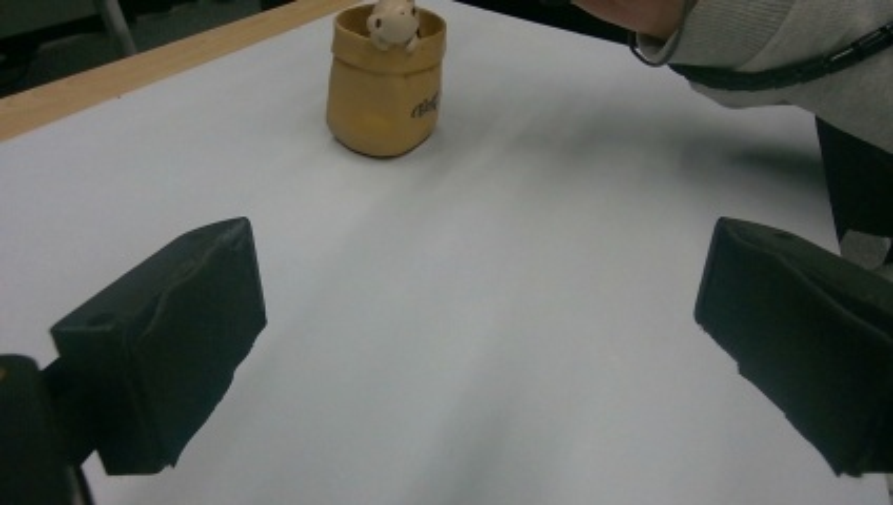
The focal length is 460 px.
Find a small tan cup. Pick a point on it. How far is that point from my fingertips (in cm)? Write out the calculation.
Where the fingertips would meet: pixel (487, 260), depth ~ 11.2 cm
Small tan cup: pixel (384, 87), depth ~ 28.4 cm
Ahead = object depth - fingertip depth = 28.4 - 11.2 = 17.2 cm
Right of the fingertips ~ -4.9 cm
Down from the fingertips ~ -10.5 cm
Total distance = sqrt(ahead**2 + right**2 + down**2) = sqrt(17.2**2 + (-4.9)**2 + (-10.5)**2) = 20.7 cm
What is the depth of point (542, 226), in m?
0.28
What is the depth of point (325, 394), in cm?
19.2
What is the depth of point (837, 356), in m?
0.06
